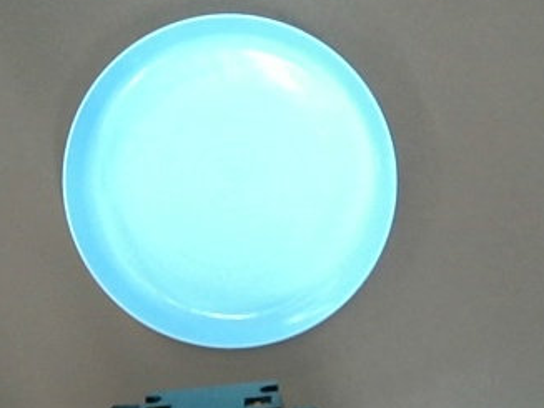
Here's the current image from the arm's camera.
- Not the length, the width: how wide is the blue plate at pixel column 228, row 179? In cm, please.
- ~18.8 cm
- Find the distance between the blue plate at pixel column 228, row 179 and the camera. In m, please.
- ~0.376 m
